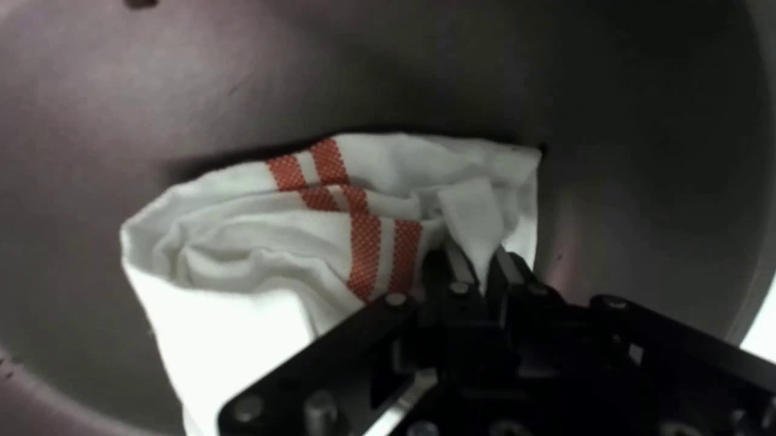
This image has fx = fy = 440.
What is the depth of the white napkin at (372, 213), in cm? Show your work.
Physical span: about 13.7 cm
Edges: (154, 332), (499, 145)
Span in the image = sqrt((499 - 154)^2 + (332 - 145)^2) = 392 px
Distance = focal length * physical span / span in the image = 440 * 13.7 / 392 = 15.4 cm
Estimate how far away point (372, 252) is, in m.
0.156
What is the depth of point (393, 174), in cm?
15.6
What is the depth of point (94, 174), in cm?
15.3
